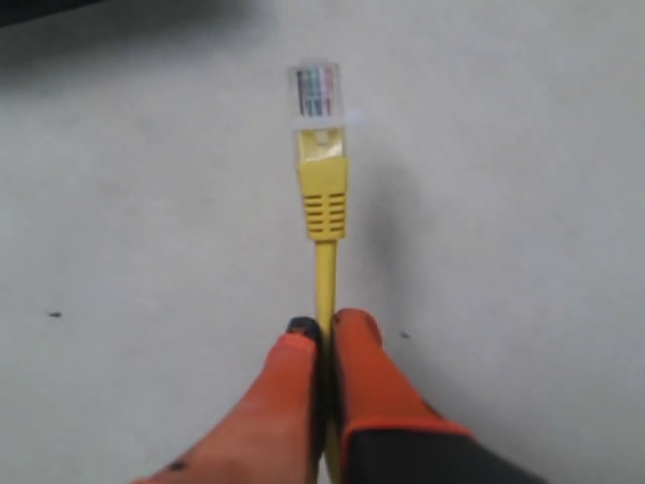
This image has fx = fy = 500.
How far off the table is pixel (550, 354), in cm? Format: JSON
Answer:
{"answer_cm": 0.0}
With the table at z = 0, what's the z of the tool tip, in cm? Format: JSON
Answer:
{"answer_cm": 3.5}
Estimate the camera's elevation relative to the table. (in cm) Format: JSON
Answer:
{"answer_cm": 14.8}
